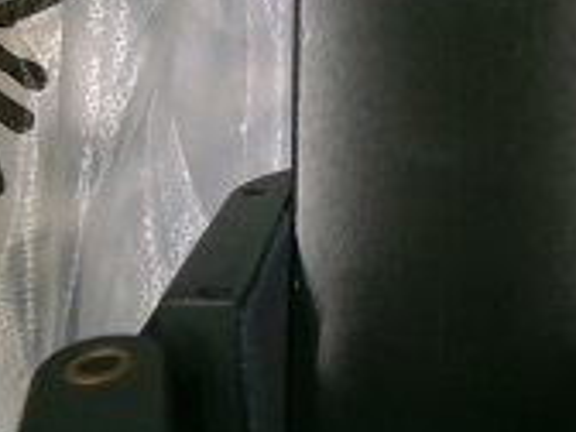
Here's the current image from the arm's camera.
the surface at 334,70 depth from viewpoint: 9 cm.
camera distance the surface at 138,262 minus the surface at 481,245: 9 cm.
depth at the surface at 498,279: 8 cm.
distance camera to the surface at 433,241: 8 cm.
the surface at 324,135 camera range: 9 cm.
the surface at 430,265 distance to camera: 8 cm.
